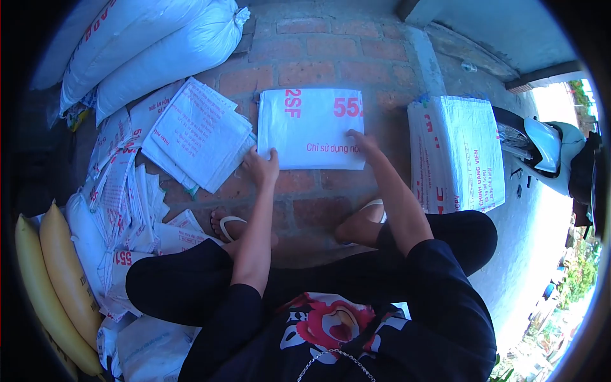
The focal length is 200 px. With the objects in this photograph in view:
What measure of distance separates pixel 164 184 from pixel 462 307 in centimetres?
92.5

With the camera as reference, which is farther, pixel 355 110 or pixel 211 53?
pixel 355 110

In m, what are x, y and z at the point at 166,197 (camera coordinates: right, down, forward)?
(-0.579, 0.013, 0.639)

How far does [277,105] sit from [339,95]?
0.21 m

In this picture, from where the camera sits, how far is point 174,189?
0.63 meters

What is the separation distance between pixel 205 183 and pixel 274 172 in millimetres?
280

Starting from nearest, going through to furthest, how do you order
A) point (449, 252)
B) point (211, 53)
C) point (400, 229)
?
point (449, 252) → point (400, 229) → point (211, 53)

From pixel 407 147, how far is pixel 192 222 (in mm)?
841

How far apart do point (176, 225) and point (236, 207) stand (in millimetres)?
275

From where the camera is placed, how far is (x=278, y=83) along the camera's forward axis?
0.60m

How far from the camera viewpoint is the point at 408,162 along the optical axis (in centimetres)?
65.3

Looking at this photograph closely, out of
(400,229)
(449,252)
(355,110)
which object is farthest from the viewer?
(355,110)

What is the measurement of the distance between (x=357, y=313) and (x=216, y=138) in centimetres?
65.1

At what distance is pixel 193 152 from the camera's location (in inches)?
23.19

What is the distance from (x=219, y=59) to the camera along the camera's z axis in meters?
0.45

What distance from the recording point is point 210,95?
549 millimetres

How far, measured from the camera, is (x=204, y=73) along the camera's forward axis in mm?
577

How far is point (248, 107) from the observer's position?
0.60 metres

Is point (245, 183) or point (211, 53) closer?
point (211, 53)

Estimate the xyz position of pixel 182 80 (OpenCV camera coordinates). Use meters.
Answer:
(-0.492, -0.442, 0.541)

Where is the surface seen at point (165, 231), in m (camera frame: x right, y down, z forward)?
(-0.567, 0.142, 0.605)

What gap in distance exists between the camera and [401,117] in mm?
626

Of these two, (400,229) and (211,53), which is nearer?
(400,229)
